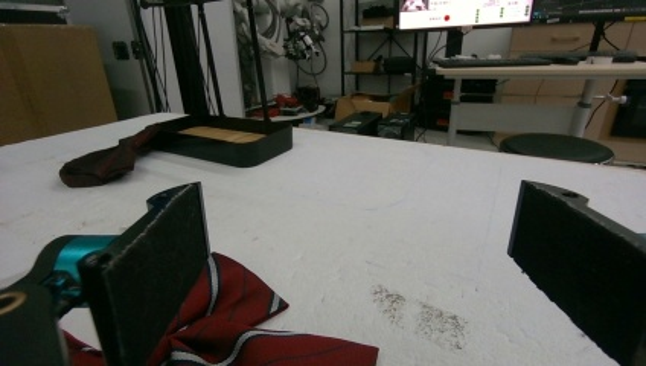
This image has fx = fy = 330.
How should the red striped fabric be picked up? Pinch it gently, without snagging it.
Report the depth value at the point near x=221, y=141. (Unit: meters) Looking through the camera, the point near x=221, y=141 is about 0.38 metres away.
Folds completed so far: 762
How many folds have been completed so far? 762 folds
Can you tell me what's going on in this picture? A gripper's two black jaws are open over a white table holding red striped fabric and a dark tray with another dark cloth item draped at its edge, with a cluttered lab behind.
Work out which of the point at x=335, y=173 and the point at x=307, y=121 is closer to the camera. In the comparison between the point at x=335, y=173 and the point at x=307, y=121, the closer to the camera is the point at x=335, y=173.
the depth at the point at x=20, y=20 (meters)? The estimated depth of the point at x=20, y=20 from the camera is 1.68 metres.
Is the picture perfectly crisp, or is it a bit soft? A bit soft and grainy.
